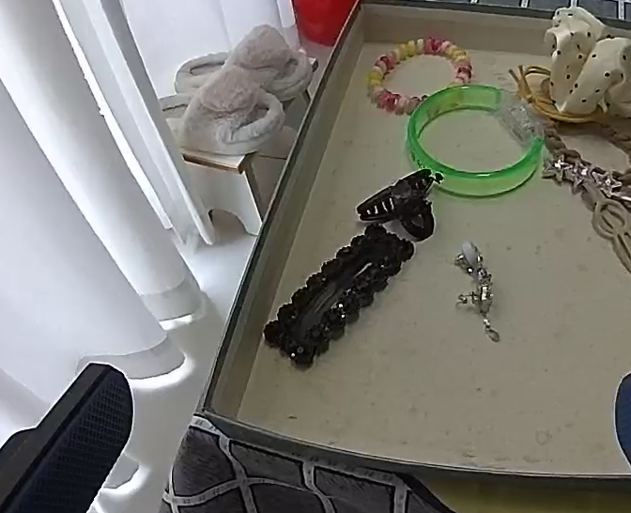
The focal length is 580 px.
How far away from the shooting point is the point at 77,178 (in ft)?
2.10

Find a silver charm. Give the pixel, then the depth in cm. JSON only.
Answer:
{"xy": [480, 289], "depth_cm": 25.8}

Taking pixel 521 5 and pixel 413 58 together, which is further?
pixel 521 5

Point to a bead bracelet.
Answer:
[421, 68]

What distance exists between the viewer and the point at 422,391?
9.42 inches

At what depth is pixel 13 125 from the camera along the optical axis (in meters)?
0.50

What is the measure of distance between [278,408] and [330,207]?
0.369 feet

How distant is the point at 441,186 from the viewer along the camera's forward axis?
0.30 metres

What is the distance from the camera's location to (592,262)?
10.19 inches

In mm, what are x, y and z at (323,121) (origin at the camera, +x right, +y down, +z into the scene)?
(4, -76, 322)

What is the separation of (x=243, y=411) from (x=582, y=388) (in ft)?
0.48

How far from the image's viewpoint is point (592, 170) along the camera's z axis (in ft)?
0.92

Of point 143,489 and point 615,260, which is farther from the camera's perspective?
point 143,489

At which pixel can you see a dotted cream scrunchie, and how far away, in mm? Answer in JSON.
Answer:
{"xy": [604, 68], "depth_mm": 269}

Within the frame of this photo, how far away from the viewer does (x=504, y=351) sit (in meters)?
0.24

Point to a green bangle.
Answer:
(471, 154)

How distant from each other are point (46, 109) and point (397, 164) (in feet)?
1.43

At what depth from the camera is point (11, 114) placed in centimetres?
49.4

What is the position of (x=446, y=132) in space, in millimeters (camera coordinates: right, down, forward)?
(75, -71, 322)

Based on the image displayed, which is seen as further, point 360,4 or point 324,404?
point 360,4

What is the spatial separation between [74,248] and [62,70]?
200mm

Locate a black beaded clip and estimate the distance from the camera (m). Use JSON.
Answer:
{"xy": [340, 297], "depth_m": 0.262}
